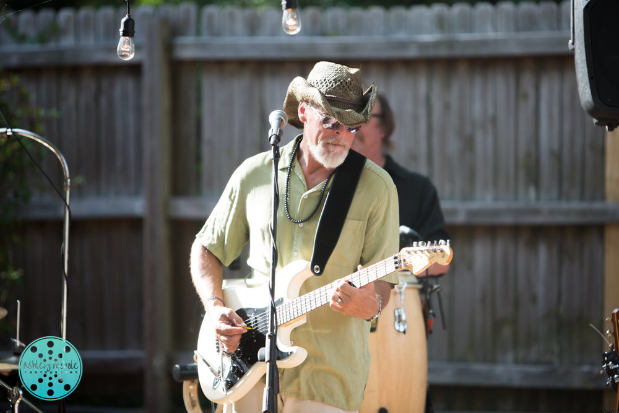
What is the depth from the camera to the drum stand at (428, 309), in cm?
750.0
